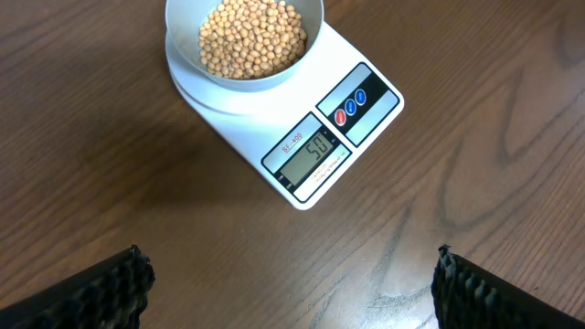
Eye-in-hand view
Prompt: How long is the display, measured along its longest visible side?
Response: close to 5.1cm

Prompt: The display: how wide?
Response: 2.0cm, roughly.

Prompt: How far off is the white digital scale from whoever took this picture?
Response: The depth is 27.2cm.

